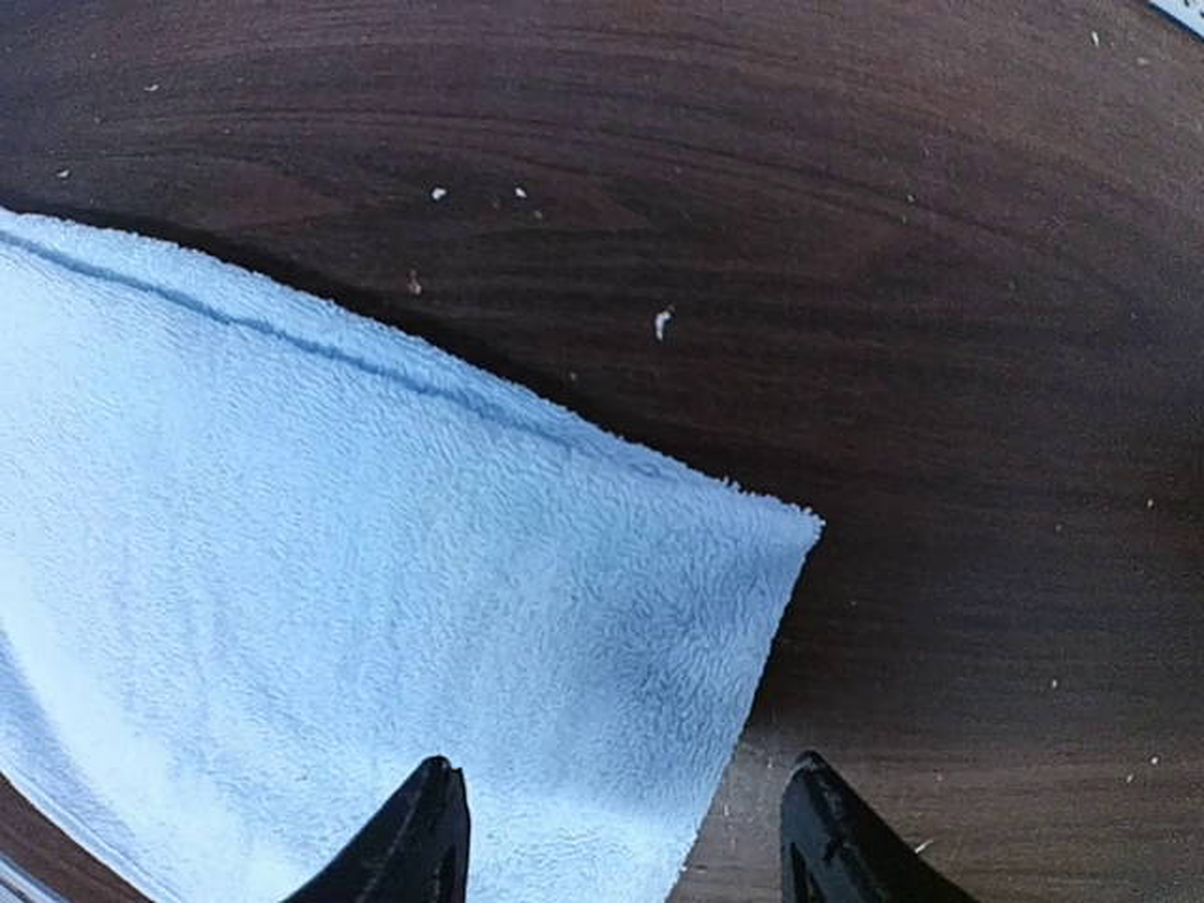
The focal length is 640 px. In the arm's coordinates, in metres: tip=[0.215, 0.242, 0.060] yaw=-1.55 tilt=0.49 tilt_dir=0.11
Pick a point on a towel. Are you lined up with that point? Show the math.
Towel: pixel (311, 555)
Where the gripper would land: (631, 708)
Gap right in the picture: about -0.073 m
Gap up in the picture: about 0.035 m
Picture right, in the arm's axes = (cos(yaw), sin(yaw)) = (cos(-1.55), sin(-1.55)) = (0.021, -1.000)
Picture up, in the arm's axes = (-sin(yaw), cos(yaw)) = (1.000, 0.021)
Move = gap right * picture right + gap up * picture up = -0.073 * (0.021, -1.000) + 0.035 * (1.000, 0.021) = (0.033, 0.074) m
Goal = tip + move = (0.215, 0.242) + (0.033, 0.074) = (0.248, 0.316) m
Length of the move = sqrt(0.033^2 + 0.074^2) = 0.081 m
Lined up (within 0.02 m)? 0.081 >= 0.02, so no
